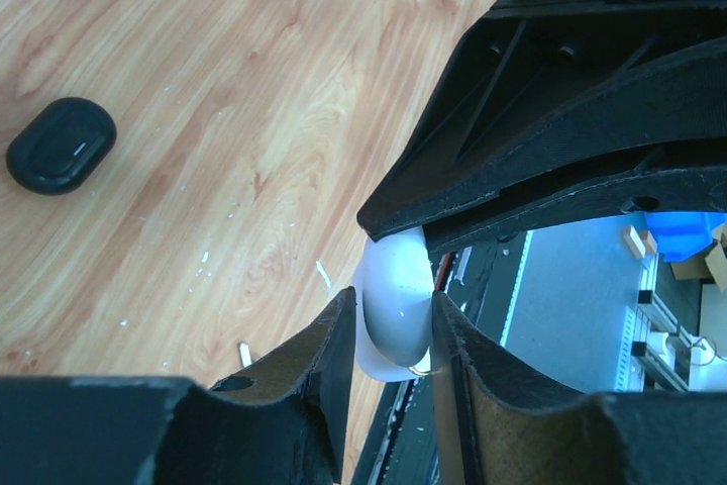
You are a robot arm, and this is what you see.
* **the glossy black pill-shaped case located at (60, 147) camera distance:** 0.260 m
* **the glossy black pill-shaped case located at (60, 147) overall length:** 0.065 m
